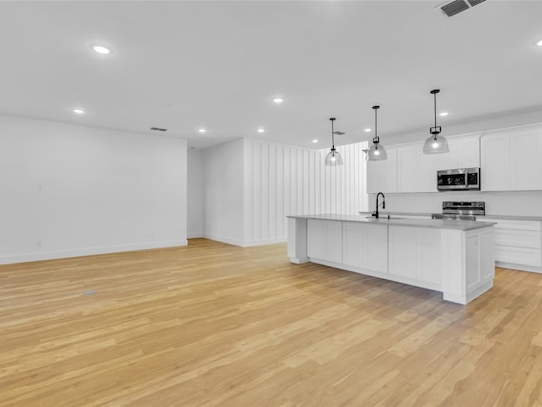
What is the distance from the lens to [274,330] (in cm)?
279

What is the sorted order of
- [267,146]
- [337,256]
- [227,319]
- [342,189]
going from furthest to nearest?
[342,189] > [267,146] > [337,256] > [227,319]

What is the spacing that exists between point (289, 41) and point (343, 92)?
161 cm

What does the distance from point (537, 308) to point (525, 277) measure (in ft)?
5.29

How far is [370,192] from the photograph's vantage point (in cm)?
751

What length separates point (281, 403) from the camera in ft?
5.86

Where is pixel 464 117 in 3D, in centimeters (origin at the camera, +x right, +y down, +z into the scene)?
(378, -167, 551)

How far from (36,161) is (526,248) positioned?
30.9 feet

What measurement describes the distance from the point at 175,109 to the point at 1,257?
446 centimetres

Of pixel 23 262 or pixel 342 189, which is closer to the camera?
pixel 23 262

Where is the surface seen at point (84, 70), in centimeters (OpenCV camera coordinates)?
(-229, -163, 351)

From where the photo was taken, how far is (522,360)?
222 centimetres

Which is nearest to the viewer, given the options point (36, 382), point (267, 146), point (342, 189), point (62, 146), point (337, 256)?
point (36, 382)

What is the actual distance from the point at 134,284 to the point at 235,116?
3.43 meters

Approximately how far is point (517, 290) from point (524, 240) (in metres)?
1.44

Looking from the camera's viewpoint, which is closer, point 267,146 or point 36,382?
point 36,382

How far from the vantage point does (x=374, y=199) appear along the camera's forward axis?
772 centimetres

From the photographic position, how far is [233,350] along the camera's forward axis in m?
2.43

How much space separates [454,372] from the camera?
6.82 feet

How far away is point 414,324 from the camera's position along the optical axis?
288 centimetres

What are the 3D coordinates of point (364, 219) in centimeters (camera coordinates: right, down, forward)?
(148, 25, 450)

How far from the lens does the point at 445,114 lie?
208 inches

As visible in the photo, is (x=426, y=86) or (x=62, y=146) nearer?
(x=426, y=86)
